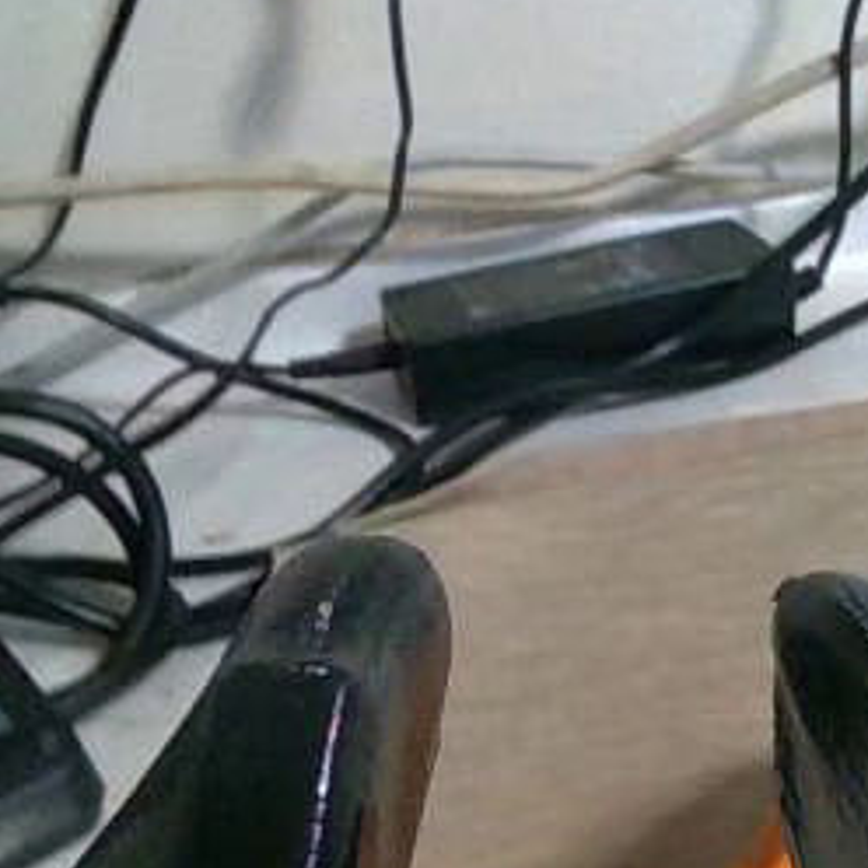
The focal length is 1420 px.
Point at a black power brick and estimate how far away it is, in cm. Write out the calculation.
Position in the image: (477, 334)
Edges: (394, 360), (789, 268)
Size in pixels = sqrt((789 - 394)^2 + (360 - 268)^2) = 406 px
Actual size: about 13.3 cm
Depth = focal length * actual size / size in pixels = 1420 * 13.3 / 406 = 46.5 cm
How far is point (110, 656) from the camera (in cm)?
34.6
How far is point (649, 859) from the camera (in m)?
0.277
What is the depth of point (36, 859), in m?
0.301
